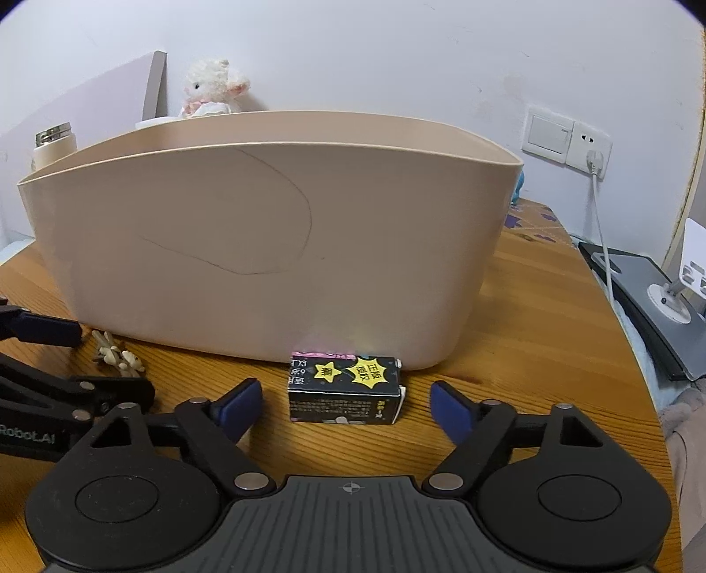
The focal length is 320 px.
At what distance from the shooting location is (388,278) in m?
0.128

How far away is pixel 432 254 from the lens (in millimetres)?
120

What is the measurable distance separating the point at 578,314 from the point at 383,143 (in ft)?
0.748

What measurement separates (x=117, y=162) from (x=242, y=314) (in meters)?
0.087

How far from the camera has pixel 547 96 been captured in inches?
15.60

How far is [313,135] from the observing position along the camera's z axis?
0.266 metres

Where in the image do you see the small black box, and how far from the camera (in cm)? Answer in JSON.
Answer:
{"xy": [344, 390], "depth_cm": 13.9}

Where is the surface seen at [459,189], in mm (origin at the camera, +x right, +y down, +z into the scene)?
(37, -41, 102)

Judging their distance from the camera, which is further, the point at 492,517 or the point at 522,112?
the point at 522,112

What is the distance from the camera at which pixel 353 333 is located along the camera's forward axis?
0.148m

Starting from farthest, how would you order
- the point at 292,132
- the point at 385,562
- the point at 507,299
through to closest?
the point at 292,132, the point at 507,299, the point at 385,562

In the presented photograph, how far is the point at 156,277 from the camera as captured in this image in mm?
133

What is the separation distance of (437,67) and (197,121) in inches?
16.15

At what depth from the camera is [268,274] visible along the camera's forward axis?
0.128 m

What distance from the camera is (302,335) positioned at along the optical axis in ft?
0.494

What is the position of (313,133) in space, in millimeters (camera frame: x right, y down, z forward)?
(-33, -158, 265)

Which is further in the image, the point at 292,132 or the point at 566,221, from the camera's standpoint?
the point at 566,221

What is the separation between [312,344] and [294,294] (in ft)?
0.100
